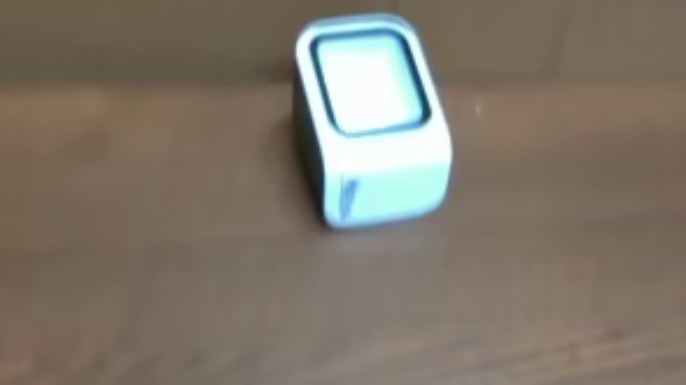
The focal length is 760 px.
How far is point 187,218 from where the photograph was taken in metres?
0.520

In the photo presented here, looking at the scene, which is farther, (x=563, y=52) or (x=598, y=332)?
(x=563, y=52)

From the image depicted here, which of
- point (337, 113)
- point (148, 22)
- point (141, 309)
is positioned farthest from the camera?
point (148, 22)

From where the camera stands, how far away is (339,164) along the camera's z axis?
49.3cm

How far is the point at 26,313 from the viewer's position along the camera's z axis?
1.479ft

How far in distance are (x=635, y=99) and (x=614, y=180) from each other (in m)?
0.111

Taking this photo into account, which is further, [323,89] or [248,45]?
[248,45]

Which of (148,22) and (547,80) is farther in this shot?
(547,80)

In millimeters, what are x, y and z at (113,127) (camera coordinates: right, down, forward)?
(-179, -51, 578)

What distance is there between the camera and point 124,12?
591 mm

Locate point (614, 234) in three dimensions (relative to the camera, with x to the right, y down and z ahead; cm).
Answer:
(19.1, 3.0, 55.5)

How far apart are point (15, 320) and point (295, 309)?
0.569ft

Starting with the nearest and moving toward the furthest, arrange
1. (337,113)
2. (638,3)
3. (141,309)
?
(141,309) < (337,113) < (638,3)

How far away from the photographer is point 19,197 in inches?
20.35

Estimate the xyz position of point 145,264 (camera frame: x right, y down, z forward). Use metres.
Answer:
(-0.130, 0.048, 0.488)

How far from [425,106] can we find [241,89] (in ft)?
0.580

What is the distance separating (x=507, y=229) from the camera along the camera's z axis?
1.794 feet

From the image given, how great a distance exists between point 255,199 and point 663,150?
12.96 inches

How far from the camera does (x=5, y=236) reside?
0.490 m

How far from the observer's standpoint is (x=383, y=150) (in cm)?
50.0

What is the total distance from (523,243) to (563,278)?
36 millimetres

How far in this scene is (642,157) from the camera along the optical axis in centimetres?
61.9

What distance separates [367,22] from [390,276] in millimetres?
180
